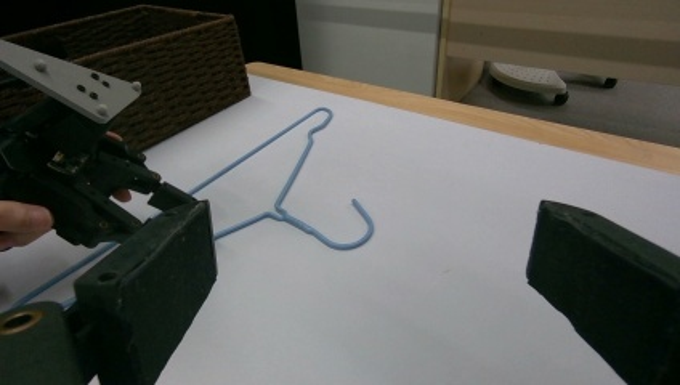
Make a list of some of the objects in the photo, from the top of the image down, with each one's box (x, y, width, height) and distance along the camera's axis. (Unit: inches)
brown wicker basket: [0, 5, 250, 146]; 18.2 in
office chair base: [489, 63, 80, 43]; 63.7 in

